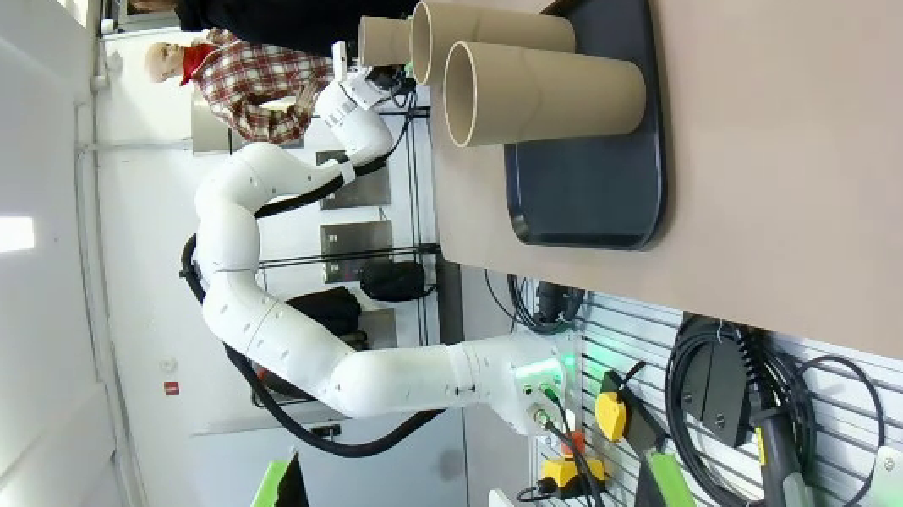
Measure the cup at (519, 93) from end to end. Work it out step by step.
True size ≈ 17.4 cm
Edge pixels: (443, 93), (645, 93)
Apparent size = 645 - 443 = 202 px
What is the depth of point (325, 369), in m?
0.961
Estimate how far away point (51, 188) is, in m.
3.135
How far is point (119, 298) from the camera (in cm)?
399.5
